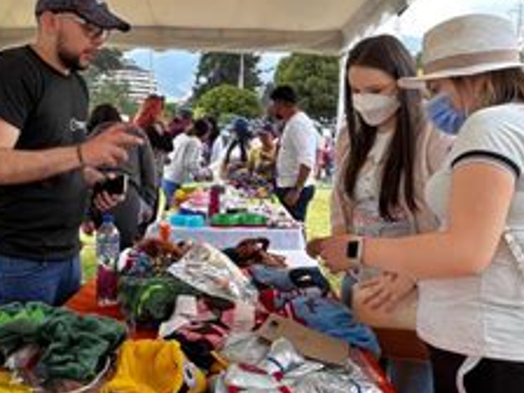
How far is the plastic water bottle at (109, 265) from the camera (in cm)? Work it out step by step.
Edges: (107, 215), (108, 305)
True size ≈ 29.7 cm
Apparent size = √((108 − 107)² + (305 − 215)²) = 90 px
Focal length ≈ 570 px
Distance from the camera = focal length × true size / apparent size = 570 × 29.7 / 90 = 188.1 cm
